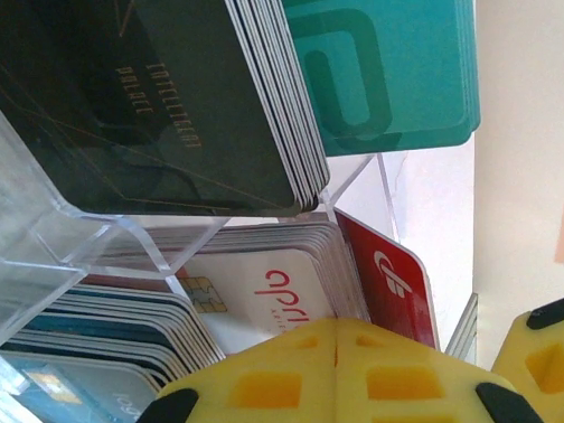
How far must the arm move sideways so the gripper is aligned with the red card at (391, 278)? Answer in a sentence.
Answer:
The left/right gap between the gripper fingers and the red card at (391, 278) measures 11 millimeters right.
